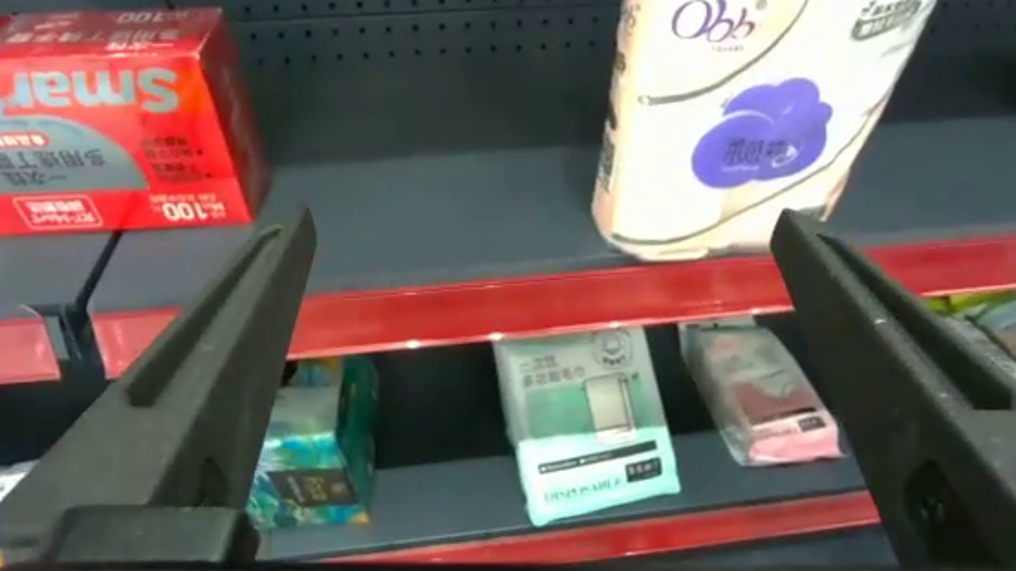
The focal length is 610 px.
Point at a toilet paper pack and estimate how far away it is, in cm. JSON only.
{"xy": [778, 8], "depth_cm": 28.5}
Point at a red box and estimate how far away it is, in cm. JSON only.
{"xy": [86, 127], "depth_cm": 34.4}
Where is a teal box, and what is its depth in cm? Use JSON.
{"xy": [313, 471], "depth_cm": 55.0}
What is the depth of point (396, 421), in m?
0.724
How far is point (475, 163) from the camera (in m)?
0.458
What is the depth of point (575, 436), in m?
0.658
